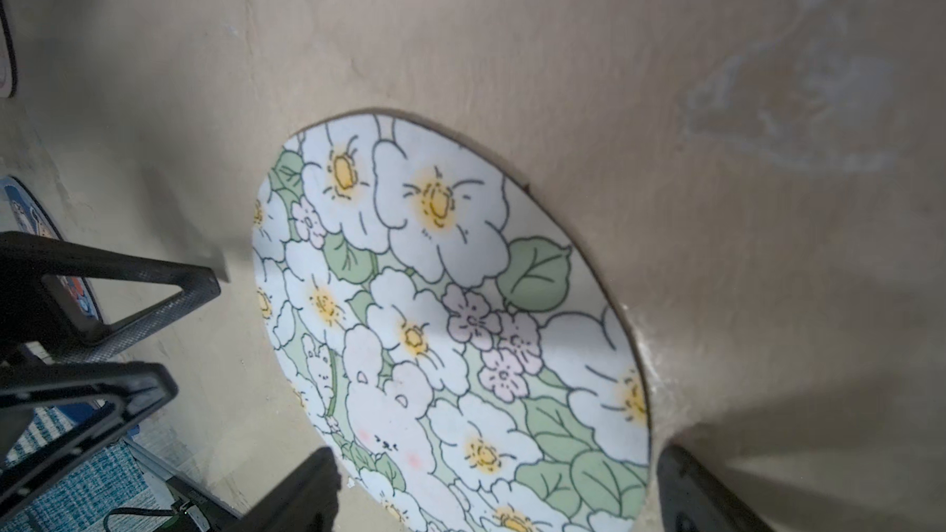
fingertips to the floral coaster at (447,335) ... 4 cm
